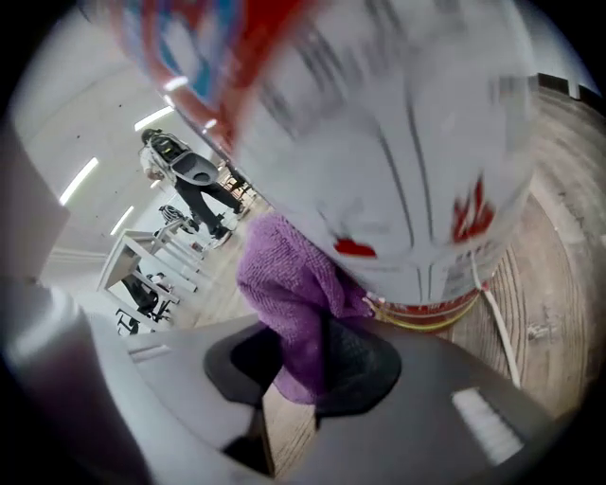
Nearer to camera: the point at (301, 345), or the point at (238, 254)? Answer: Looks like the point at (301, 345).
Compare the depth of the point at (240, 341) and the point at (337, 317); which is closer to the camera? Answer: The point at (240, 341) is closer to the camera.
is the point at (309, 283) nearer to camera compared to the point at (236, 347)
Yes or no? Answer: No
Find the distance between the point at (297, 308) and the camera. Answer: 80 mm from the camera.
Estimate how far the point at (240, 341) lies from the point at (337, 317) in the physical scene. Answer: Straight line: 59 mm.
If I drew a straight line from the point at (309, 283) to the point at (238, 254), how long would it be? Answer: It's about 851 mm.
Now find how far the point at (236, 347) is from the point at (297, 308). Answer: Roughly 39 mm in a straight line.
